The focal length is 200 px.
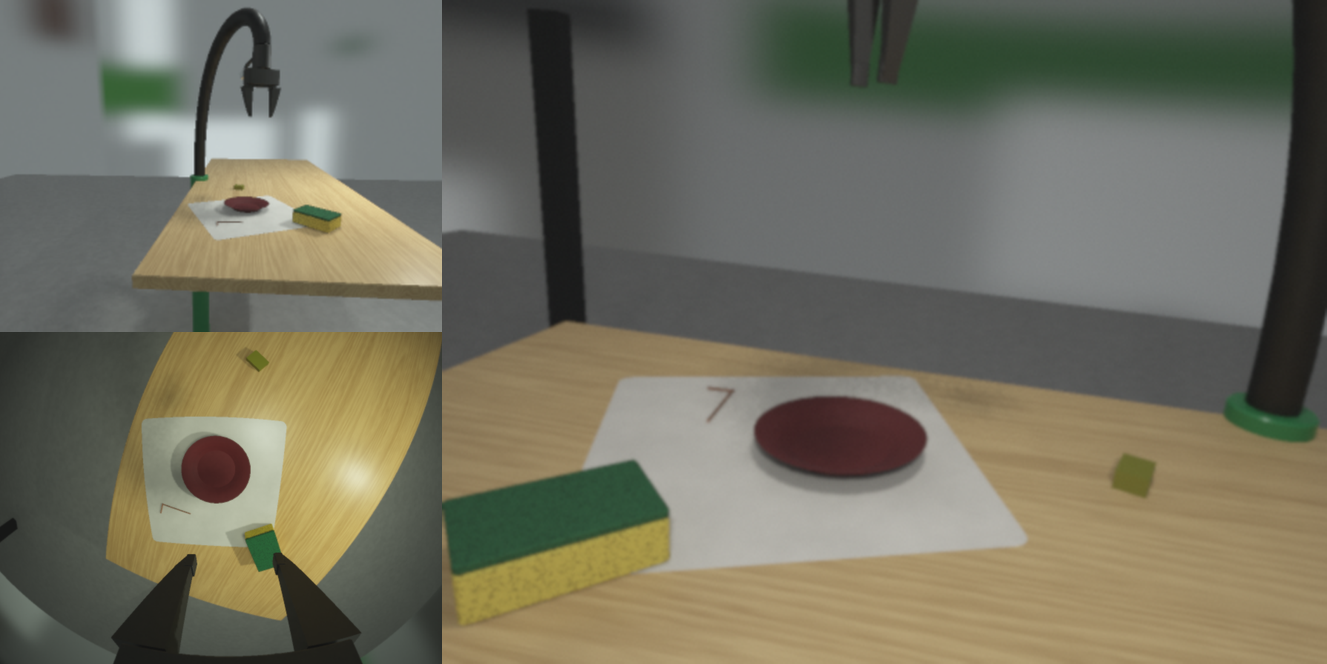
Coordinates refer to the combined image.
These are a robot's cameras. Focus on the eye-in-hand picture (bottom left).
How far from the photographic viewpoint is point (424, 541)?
1.427m

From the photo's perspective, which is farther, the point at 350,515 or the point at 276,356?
the point at 350,515

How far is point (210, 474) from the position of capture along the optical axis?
1.452 feet

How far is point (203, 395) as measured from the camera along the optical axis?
1.254ft

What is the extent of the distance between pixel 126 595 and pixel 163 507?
79.20 inches

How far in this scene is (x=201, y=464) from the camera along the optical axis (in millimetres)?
435

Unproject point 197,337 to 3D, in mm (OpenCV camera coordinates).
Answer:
(-58, -346, 332)

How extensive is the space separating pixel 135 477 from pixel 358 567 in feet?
6.804

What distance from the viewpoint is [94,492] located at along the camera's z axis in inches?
57.16

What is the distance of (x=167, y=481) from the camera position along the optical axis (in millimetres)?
459

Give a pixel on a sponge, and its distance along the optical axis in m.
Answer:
[263,546], 0.464 m

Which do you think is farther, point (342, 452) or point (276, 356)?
point (342, 452)

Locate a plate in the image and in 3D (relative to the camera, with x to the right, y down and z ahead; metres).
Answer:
(216, 470), at (-0.011, -0.062, 0.437)

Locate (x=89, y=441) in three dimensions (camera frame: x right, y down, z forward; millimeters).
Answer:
(-1034, -443, 1293)

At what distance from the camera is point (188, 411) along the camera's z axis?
0.397 meters

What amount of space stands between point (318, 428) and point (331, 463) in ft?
0.299

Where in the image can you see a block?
[257,361]

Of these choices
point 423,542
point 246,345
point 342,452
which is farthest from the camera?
point 423,542

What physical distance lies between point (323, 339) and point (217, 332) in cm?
23.6

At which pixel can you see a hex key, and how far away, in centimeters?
(173, 508), 48.0 centimeters

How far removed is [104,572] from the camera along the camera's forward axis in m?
1.795
